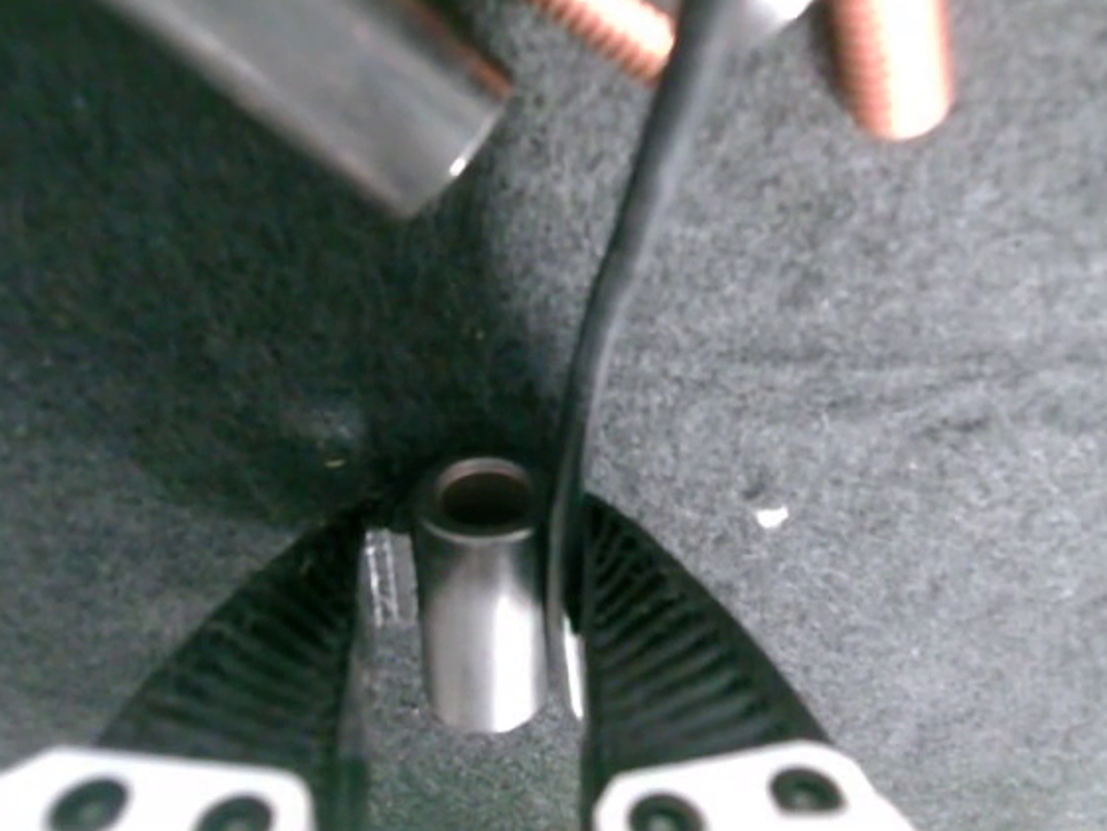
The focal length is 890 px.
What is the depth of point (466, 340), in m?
0.140
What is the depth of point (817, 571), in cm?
17.0
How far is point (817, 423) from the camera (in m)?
0.151
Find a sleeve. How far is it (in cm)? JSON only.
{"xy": [480, 599], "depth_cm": 11.8}
